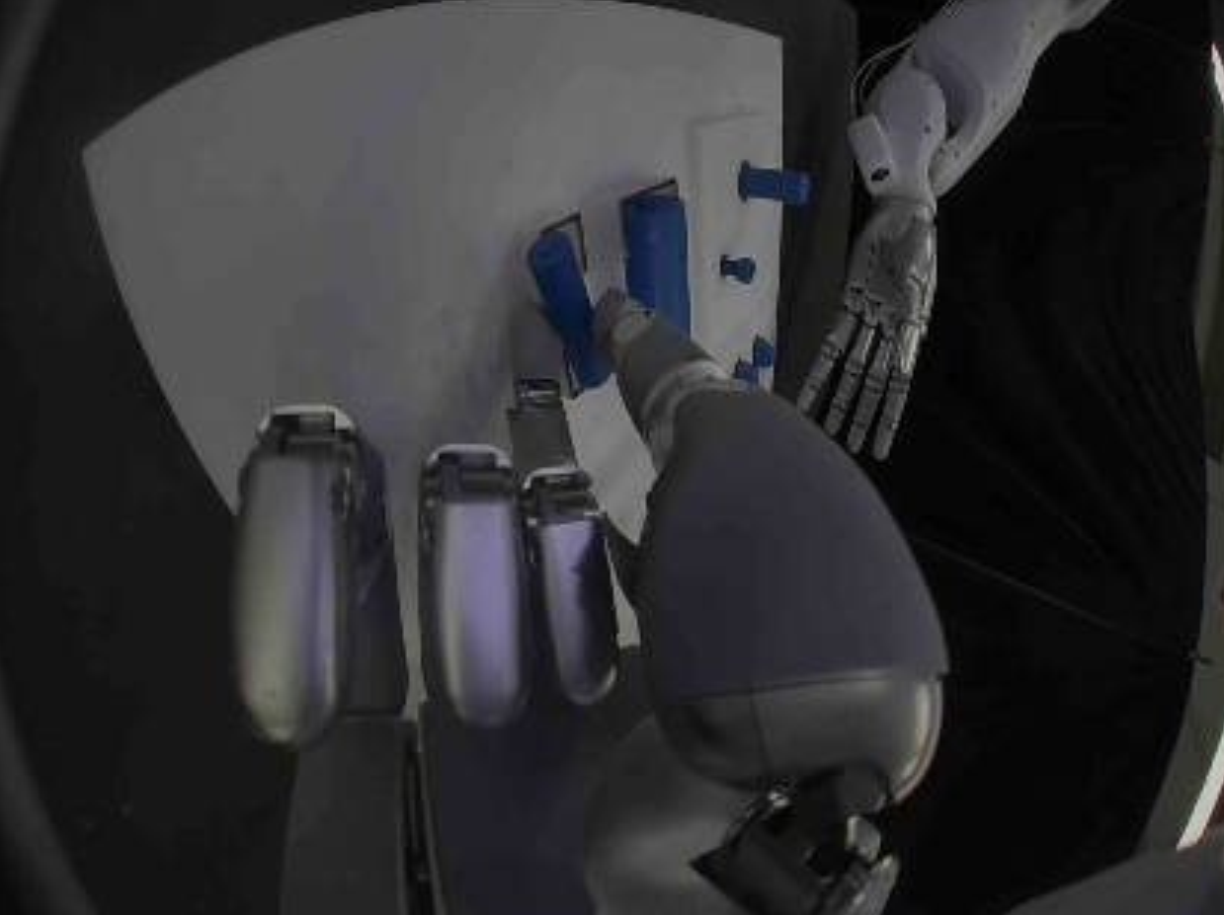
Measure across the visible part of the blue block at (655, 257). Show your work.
Real span ~ 2.5 cm
Edges: (625, 259), (685, 257)
Span in pixels = sqrt((685 - 625)**2 + (259 - 257)**2) = 60 px
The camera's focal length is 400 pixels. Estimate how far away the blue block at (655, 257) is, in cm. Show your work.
Distance = focal length * real span / span in pixels = 400 * 2.5 / 60 = 16.7 cm
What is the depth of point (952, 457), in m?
0.74
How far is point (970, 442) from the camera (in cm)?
70.0
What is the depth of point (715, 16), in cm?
19.4
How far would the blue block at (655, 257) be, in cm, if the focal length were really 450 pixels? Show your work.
Distance = focal length * real span / span in pixels = 450 * 2.5 / 60 = 18.8 cm
